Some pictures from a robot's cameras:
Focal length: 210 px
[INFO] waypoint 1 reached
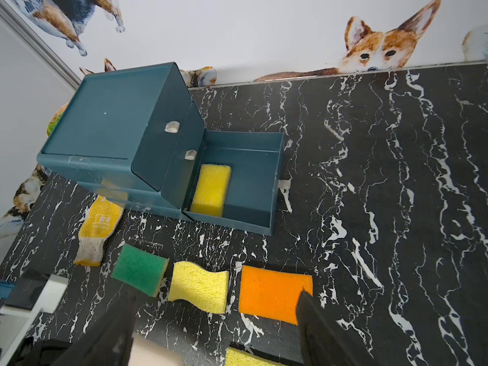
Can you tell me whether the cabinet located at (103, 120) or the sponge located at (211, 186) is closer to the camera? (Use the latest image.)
the cabinet
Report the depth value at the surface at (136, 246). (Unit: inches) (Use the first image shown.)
17.4 inches
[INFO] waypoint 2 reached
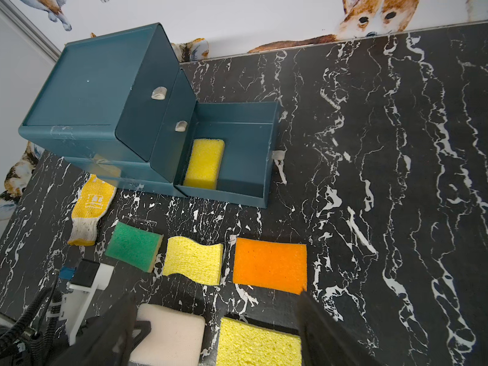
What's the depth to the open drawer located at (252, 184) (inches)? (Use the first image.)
17.9 inches
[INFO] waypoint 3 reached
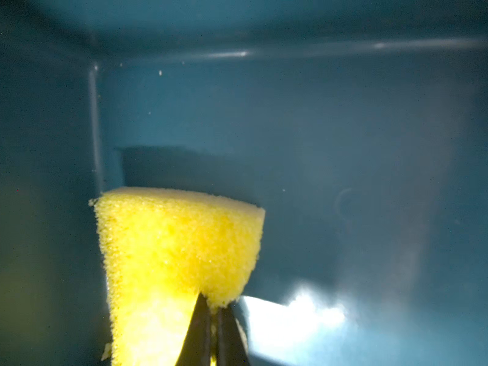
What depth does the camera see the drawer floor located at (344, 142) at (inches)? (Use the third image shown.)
3.3 inches
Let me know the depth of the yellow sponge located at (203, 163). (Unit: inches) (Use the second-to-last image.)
16.9 inches
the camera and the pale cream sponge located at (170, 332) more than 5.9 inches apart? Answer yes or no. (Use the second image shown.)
yes
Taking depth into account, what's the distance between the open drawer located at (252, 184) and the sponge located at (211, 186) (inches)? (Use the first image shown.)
3.5 inches
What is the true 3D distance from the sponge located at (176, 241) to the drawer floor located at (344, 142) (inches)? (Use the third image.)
3.0 inches
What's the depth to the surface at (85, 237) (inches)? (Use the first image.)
18.2 inches
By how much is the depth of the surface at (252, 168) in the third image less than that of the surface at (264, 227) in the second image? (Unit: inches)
11.6 inches
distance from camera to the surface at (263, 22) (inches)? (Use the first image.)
19.2 inches
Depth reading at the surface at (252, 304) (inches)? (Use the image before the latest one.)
13.5 inches
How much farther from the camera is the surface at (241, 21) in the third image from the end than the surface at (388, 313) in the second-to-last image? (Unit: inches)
7.0 inches
